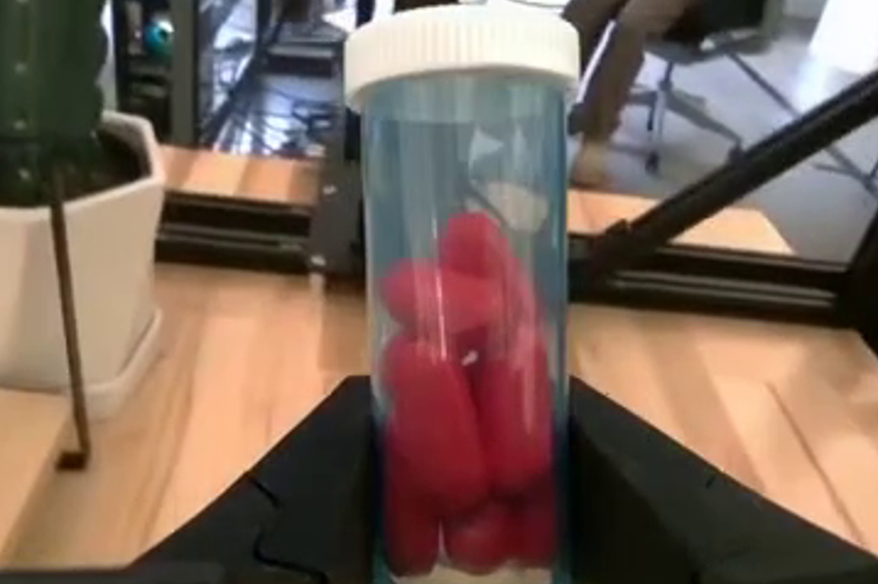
How far is the white pot near x=28, y=246 beyond where the jaws currently end, along the gripper axis? [inches]
~10 in
What's the horizontal offset of the white pot near x=28, y=246 from the tool tip in this view? [inches]
7 in left
